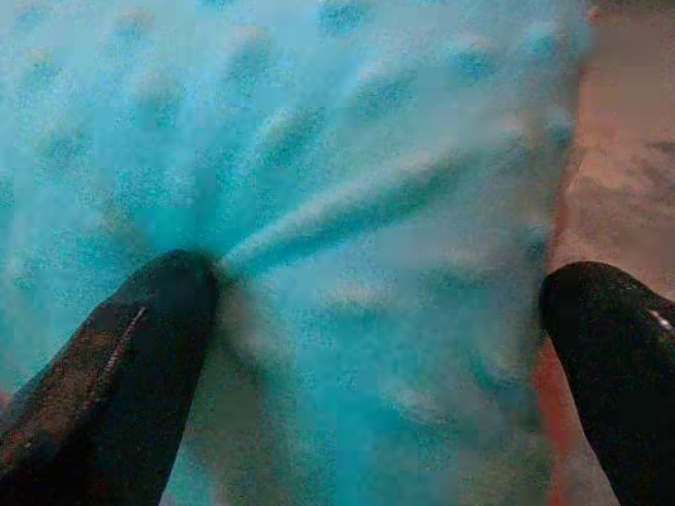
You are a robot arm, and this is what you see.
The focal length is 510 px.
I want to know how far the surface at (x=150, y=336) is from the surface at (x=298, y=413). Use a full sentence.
distance from the surface at (x=150, y=336) to the surface at (x=298, y=413) is roughly 0.031 m
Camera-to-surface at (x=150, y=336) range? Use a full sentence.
From the lens, the surface at (x=150, y=336) is about 0.073 m away.
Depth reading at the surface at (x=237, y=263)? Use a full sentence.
The range from the camera to the surface at (x=237, y=263) is 0.097 m.
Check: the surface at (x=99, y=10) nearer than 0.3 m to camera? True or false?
true
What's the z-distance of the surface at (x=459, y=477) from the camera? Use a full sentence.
The distance from the camera to the surface at (x=459, y=477) comes out to 0.086 m.
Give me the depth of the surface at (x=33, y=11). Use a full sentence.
From the lens, the surface at (x=33, y=11) is about 0.113 m away.
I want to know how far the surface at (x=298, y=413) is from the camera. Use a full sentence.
Along the camera's viewing axis, the surface at (x=298, y=413) is 0.091 m out.
